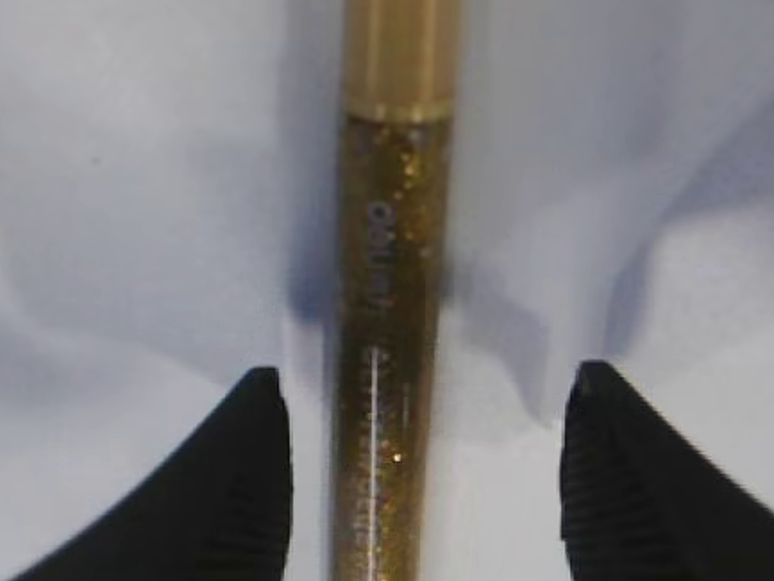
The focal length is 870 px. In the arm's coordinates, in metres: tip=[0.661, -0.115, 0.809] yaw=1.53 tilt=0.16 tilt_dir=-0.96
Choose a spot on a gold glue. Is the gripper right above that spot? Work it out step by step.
Gold glue: pixel (390, 258)
Going straight down, the gripper lands at: (421, 390)
Offset right in the image ≈ -0.004 m
Offset up in the image ≈ 0.022 m
Image right, in the arm's axes = (cos(yaw), sin(yaw)) = (cos(1.53), sin(1.53)) = (0.041, 0.999)
Image up, in the arm's axes = (-sin(yaw), cos(yaw)) = (-0.999, 0.041)
Move = offset right × image right + offset up × image up = -0.004 × (0.041, 0.999) + 0.022 × (-0.999, 0.041) = (-0.022, -0.003) m
Goal = tip + move = (0.661, -0.115) + (-0.022, -0.003) = (0.639, -0.118) m
Distance to move = √((-0.022)² + (-0.003)²) = 0.022 m
Lined up (within 0.02 m)? 0.022 ≥ 0.02, so no
